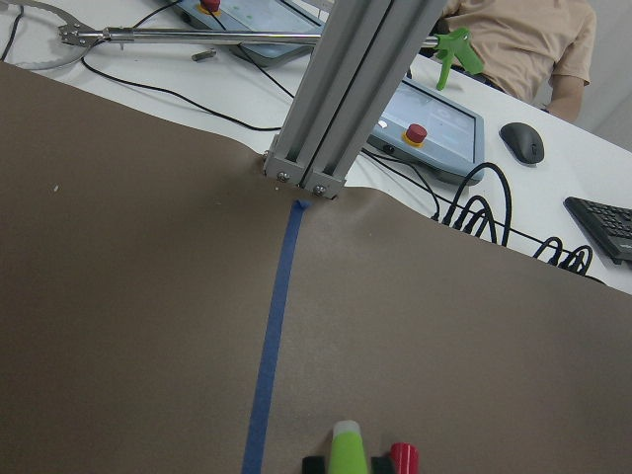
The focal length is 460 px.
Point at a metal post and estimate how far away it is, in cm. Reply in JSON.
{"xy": [325, 119], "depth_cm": 34.3}
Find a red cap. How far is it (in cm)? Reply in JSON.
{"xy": [403, 459], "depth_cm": 26.2}
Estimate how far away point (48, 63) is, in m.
0.531
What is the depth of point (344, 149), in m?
0.365
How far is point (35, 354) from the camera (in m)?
0.232
